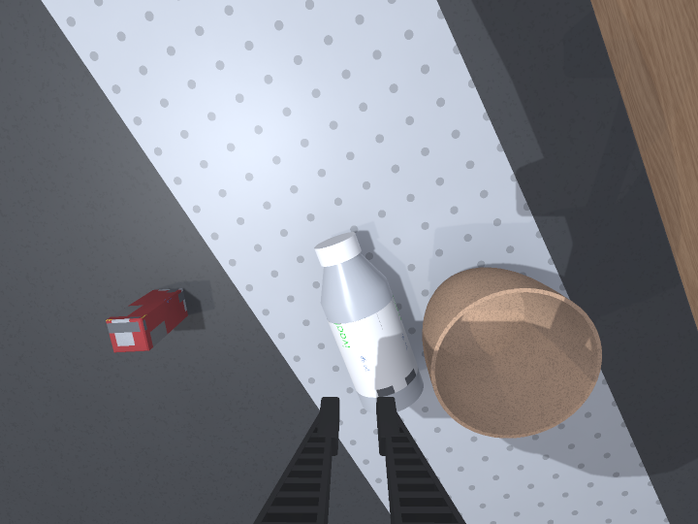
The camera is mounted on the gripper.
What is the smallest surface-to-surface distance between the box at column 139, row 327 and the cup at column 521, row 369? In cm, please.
18.1
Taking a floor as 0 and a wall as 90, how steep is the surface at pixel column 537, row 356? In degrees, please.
80
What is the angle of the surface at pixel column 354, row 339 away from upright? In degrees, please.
71
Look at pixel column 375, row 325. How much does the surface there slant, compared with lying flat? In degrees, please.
20
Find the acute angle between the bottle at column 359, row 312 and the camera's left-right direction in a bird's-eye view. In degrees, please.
70
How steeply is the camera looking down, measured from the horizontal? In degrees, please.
75
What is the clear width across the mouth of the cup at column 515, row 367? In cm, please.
9.5
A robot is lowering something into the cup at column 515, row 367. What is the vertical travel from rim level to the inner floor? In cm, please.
7.5
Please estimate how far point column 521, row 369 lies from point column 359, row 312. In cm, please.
13.5
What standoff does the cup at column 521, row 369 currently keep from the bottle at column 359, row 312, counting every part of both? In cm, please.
0.9
